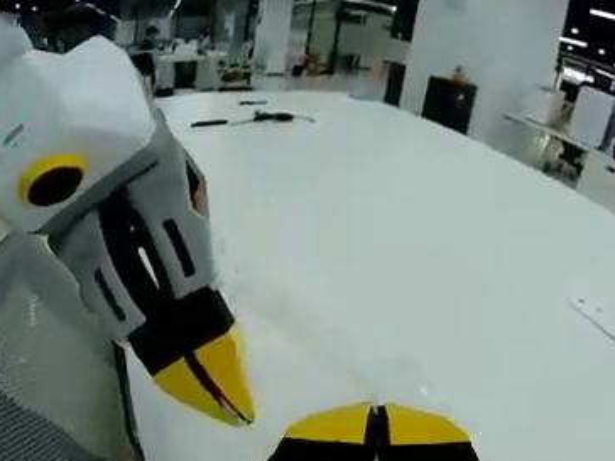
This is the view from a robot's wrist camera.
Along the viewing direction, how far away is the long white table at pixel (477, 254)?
53.8 cm
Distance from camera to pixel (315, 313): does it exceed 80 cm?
no
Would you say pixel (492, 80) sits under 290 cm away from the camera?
yes
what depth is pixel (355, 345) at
36.6 cm
